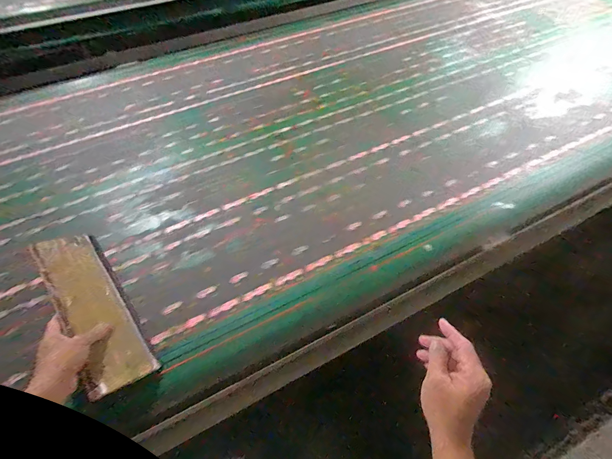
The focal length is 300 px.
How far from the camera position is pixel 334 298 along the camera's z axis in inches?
26.44

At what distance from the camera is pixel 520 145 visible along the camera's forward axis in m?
0.910

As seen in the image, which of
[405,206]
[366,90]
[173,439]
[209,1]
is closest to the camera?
[173,439]

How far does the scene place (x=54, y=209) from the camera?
829 millimetres

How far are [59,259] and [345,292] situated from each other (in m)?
0.650

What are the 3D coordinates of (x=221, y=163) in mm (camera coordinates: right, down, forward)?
(-254, -200, 913)

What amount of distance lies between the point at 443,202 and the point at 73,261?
3.007 feet

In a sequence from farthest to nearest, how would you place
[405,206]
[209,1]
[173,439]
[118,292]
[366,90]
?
[209,1], [366,90], [405,206], [118,292], [173,439]

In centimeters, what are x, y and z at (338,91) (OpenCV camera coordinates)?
(11.6, -49.5, 108.4)

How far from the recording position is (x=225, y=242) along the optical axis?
752 mm

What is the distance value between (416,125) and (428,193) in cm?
29.1

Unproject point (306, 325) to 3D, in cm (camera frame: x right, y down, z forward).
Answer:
(0.0, 20.6, 65.1)

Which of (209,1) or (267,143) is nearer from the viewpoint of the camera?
(267,143)

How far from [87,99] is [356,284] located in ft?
3.908

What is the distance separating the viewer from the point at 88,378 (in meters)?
0.515

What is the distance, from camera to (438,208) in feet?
2.587

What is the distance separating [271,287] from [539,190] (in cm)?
75.3

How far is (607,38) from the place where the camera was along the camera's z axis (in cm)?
126.4

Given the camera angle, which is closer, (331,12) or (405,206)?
(405,206)

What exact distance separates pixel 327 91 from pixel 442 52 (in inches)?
21.63

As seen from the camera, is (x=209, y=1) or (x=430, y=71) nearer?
(x=430, y=71)

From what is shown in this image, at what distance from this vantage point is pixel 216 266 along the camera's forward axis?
71.6cm

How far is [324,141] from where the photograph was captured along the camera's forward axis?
0.945m
